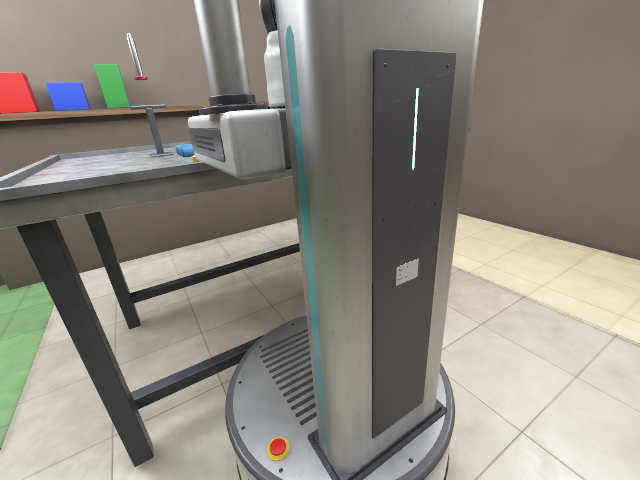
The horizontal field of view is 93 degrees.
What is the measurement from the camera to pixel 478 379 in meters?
1.037

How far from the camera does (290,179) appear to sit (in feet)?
8.592

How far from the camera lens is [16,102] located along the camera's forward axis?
160.5 cm

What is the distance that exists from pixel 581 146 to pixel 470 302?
48.08 inches

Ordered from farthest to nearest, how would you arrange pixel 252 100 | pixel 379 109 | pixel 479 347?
pixel 479 347, pixel 252 100, pixel 379 109

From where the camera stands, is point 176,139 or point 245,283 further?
point 176,139

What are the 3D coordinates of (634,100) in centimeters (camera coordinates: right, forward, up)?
(160.8, 154.0, 71.3)

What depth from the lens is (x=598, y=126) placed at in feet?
5.516

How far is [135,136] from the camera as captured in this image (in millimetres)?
1947

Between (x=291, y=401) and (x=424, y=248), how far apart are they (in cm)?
51.1

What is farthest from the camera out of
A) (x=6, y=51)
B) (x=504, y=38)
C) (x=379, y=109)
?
(x=504, y=38)

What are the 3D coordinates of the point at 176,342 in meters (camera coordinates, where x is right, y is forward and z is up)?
(-0.626, 1.314, -0.447)

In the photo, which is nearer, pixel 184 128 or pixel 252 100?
pixel 252 100

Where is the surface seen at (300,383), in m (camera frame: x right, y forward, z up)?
(-0.050, 0.770, -0.367)

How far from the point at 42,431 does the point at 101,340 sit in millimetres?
603

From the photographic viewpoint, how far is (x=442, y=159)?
42.1 cm

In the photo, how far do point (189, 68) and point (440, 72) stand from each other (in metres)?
2.245

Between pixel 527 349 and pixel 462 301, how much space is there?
1.122ft

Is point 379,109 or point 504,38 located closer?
point 379,109

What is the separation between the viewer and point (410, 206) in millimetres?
415

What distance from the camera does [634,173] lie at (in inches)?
63.31

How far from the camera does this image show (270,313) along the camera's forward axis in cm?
146.2

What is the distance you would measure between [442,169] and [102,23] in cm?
233.4
